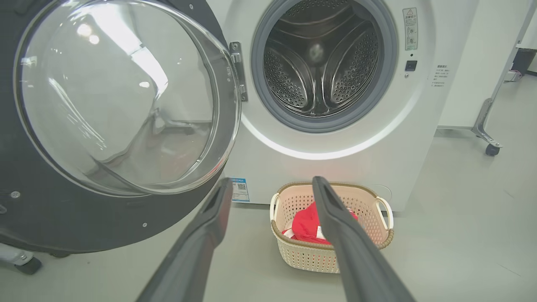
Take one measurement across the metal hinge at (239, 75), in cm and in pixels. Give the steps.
Physical span ≈ 14.4 cm
Opposite edges: (234, 42), (244, 101)
Apparent span = √((244 − 234)² + (101 − 42)²) = 60 px
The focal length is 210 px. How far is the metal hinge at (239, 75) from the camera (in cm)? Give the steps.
Depth = focal length × physical span / apparent span = 210 × 14.4 / 60 = 50.4 cm
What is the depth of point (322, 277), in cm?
54.3
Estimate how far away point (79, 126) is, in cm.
24.1
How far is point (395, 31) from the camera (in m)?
0.439
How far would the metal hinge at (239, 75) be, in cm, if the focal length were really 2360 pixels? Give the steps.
Depth = focal length × physical span / apparent span = 2360 × 14.4 / 60 = 566.4 cm
